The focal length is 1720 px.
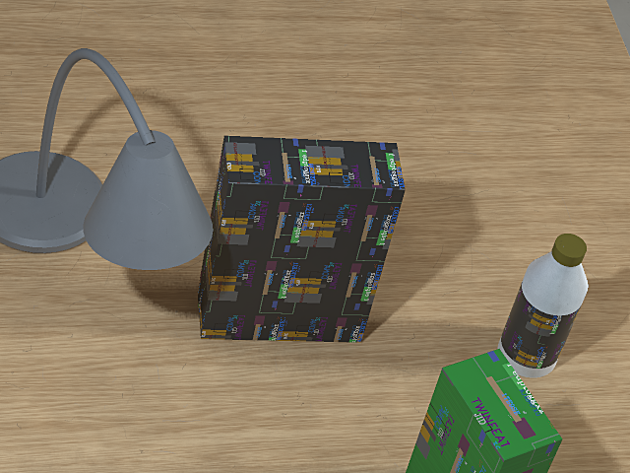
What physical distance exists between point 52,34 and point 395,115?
1.281 feet

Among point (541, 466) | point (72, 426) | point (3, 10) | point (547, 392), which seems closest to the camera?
point (541, 466)

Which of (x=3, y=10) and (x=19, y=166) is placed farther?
(x=3, y=10)

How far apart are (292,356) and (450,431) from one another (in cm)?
24.4

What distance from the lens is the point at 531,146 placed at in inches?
75.39

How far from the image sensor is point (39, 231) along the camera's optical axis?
1.694 metres

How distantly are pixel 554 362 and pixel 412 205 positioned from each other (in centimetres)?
24.5

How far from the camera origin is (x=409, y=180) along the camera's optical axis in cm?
184.8

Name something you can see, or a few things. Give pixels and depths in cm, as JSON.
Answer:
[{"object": "bottle", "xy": [545, 308], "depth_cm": 161.7}]

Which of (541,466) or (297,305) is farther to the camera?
(297,305)

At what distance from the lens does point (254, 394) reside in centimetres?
162.5

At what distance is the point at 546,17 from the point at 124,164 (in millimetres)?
799

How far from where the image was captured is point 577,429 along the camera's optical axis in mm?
1659

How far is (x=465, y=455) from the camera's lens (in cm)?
145.5

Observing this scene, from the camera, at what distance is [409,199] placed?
6.002 ft

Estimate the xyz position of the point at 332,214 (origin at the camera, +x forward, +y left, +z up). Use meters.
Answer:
(1.542, -0.015, 0.020)

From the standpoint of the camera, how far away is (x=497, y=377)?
1452 mm

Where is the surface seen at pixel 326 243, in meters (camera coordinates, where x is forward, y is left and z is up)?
(1.571, -0.010, -0.007)
